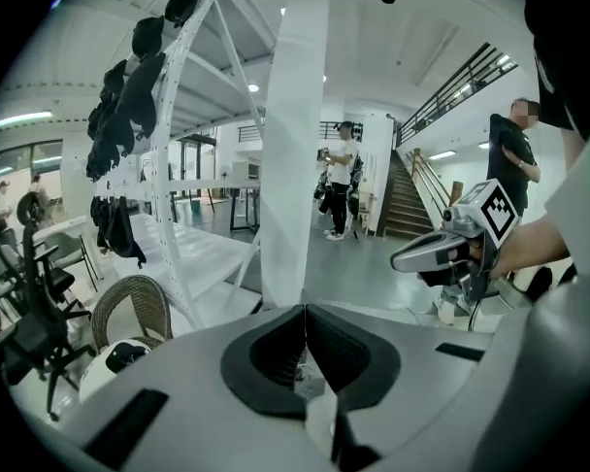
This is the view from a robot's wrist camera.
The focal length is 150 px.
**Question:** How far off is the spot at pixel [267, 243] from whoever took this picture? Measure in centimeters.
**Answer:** The camera is 74.2 centimeters from the spot at pixel [267, 243].

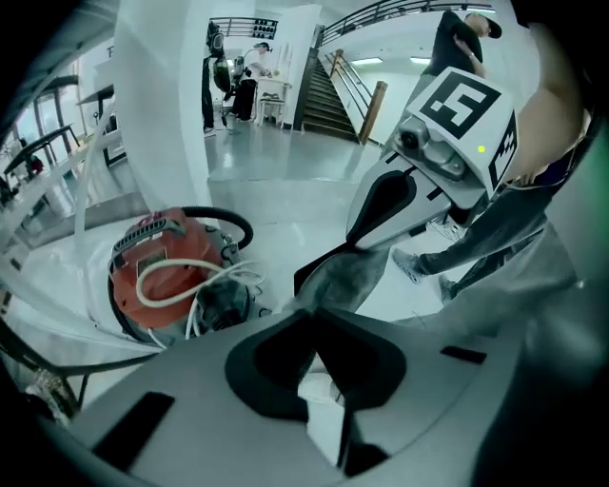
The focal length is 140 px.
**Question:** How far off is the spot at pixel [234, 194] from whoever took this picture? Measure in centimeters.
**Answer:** The camera is 63.2 centimeters from the spot at pixel [234, 194].

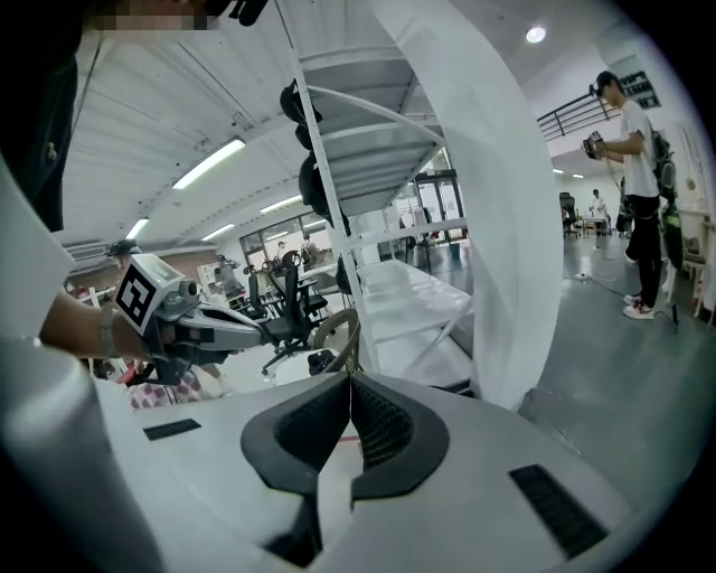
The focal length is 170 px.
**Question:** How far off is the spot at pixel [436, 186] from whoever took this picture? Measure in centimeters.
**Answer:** The camera is 393.4 centimeters from the spot at pixel [436, 186].

